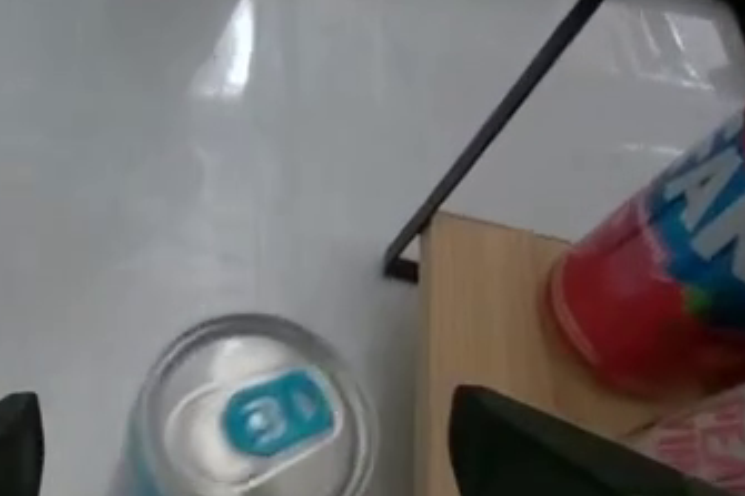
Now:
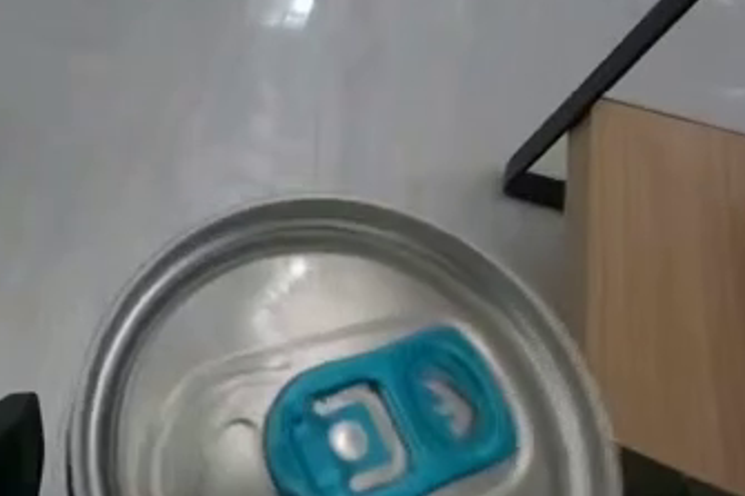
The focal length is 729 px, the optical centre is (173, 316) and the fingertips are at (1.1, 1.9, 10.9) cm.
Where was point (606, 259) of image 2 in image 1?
[441, 324]
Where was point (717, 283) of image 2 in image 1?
[511, 337]
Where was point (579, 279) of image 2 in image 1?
[425, 337]
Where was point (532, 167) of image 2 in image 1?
[402, 255]
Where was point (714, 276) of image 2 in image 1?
[510, 332]
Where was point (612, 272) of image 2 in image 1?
[445, 332]
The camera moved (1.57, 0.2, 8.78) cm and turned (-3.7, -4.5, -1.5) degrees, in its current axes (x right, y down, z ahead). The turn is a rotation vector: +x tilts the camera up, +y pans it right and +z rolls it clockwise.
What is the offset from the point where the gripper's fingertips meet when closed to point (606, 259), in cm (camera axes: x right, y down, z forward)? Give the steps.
Match in image 1: (441, 324)
Lens distortion: small
Without the rotation = (441, 324) rotated by (3.7, 4.5, 1.5) degrees = (509, 284)
Parallax in x = 509 - 606 = -97 px
Pixels from centre = 509 - 173 = 336 px
Depth = (focal length · move right - pixels from centre · move ahead) / parallax = (729 · 1.57 - 336 · 8.78) / (-97) = (1144.53 - 2950.08) / (-97) = -1805.55 / (-97) = 18.6 cm
Right of the camera = (x - centre x) · depth / focal length = (606 - 173) · 18.6 / 729 = 11.0 cm
Down from the camera = (y - centre y) · depth / focal length = (259 - 316) · 18.6 / 729 = -1.5 cm
Offset = (right, down, depth) - fingertips = (11.0, -1.5, 18.6) - (1.1, 1.9, 10.9) = (9.9, -3.4, 7.7) cm
If I closed now, would that point be between the fingertips? no
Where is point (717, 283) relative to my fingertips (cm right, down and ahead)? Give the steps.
Match in image 1: (511, 337)
Lens distortion: small
Without the rotation = (511, 337) rotated by (3.7, 4.5, 1.5) degrees = (583, 300)
Parallax in x = 583 - 717 = -134 px
Pixels from centre = 583 - 173 = 410 px
Depth = (focal length · move right - pixels from centre · move ahead) / parallax = (729 · 1.57 - 410 · 8.78) / (-134) = (1144.53 - 3599.8) / (-134) = -2455.27 / (-134) = 18.3 cm
Right of the camera ≈ 13.8 cm
Down from the camera ≈ -0.8 cm
Offset = (right, down, depth) - fingertips = (13.8, -0.8, 18.3) - (1.1, 1.9, 10.9) = (12.7, -2.7, 7.4) cm
If I closed now, would that point be between the fingertips? no
